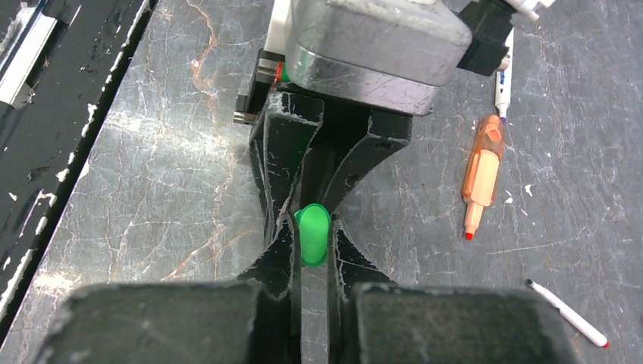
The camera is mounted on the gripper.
Is the surface at [394, 265] nearer to the camera than the surface at [317, 210], or the other way round? Answer in JSON.
Answer: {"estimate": "surface at [317, 210]"}
Depth check: which is nearer the camera, the surface at [625, 220] or the surface at [111, 197]? Answer in JSON.
Answer: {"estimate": "surface at [111, 197]"}
please estimate depth for the surface at [431, 266]
Report lengths in cm. Answer in JSON.
Answer: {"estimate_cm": 25.3}
What is the depth value of the surface at [405, 214]? Report lengths in cm. Answer in JSON.
Answer: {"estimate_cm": 25.8}
Determine the distance from the surface at [431, 266] to the surface at [111, 197]. Report lengths in cm. Answer in JSON.
Answer: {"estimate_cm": 23.5}
Is it more than 7 cm from the camera to the surface at [373, 147]? Answer in JSON.
Answer: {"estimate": true}
